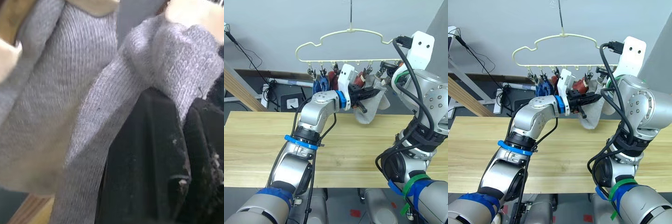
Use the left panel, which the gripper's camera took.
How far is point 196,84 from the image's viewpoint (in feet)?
0.273

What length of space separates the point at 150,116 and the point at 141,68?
0.030 metres

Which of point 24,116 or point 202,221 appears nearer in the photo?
point 202,221

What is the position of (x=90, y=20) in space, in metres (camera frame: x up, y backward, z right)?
(0.029, -0.104, -0.007)

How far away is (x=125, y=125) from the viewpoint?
0.078 m

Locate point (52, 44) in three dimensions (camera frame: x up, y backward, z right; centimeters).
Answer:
(2.1, -10.4, -1.9)

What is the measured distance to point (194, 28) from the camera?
0.286 feet

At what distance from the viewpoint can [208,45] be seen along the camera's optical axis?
85 mm

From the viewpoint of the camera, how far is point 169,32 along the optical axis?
0.090m

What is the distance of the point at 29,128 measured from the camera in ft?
0.404

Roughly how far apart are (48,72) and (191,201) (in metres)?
0.065

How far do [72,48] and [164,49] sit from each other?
0.108ft

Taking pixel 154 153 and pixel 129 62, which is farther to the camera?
pixel 129 62

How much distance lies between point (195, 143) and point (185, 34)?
3.3cm

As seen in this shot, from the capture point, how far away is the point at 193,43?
3.34 inches

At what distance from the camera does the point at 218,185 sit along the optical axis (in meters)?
0.061

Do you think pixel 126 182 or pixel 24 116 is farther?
pixel 24 116

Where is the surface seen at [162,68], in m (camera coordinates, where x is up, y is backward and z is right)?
(0.012, -0.087, 0.014)

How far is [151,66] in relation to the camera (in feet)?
0.309
